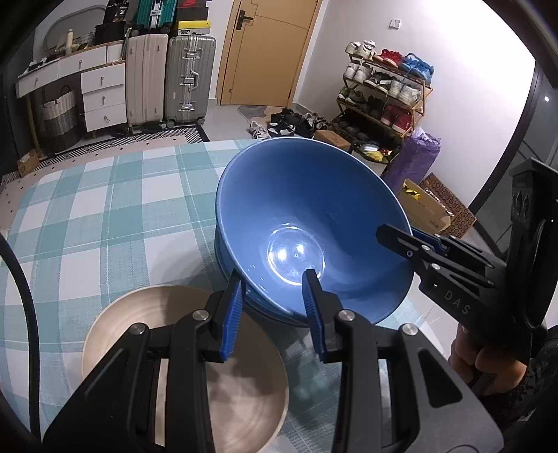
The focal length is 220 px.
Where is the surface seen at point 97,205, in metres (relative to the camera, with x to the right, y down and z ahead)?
(-0.393, -0.031, 0.350)

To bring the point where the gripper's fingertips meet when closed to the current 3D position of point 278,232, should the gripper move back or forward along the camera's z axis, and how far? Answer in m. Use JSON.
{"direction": "forward", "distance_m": 0.077}

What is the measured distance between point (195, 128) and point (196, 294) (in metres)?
2.099

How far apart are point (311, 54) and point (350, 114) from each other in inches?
52.10

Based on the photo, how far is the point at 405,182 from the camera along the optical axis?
1322mm

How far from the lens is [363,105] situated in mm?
1821

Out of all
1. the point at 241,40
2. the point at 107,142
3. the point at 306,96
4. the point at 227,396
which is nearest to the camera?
the point at 227,396

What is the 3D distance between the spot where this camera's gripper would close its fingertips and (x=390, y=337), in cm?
8.1

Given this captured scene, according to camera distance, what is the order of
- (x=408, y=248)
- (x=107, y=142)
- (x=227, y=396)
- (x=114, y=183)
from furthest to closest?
(x=107, y=142)
(x=114, y=183)
(x=227, y=396)
(x=408, y=248)

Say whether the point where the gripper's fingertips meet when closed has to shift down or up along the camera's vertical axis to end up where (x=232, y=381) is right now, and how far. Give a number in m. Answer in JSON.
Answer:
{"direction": "down", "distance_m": 0.168}

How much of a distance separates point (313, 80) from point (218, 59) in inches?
54.12

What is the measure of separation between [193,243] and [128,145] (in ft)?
5.921

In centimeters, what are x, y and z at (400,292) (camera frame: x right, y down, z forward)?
(9.9, 5.8, 13.8)

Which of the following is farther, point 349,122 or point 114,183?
point 349,122

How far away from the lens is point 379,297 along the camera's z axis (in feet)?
0.487

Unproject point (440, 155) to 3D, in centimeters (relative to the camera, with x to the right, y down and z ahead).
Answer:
(167.1, -63.8, 158.6)

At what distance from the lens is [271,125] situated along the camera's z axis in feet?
7.155

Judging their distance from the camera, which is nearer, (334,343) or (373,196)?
(334,343)

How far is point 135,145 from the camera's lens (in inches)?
60.42

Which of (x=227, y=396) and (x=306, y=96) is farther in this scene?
(x=306, y=96)

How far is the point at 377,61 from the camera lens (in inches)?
58.16

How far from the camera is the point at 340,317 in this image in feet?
0.245

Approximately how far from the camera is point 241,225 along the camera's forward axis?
17.8 cm

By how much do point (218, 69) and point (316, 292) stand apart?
2.944 metres

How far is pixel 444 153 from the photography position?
1540 mm

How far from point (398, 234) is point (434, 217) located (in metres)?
1.360

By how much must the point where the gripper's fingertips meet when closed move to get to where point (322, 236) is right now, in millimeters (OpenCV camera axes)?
(51, -17, 90)
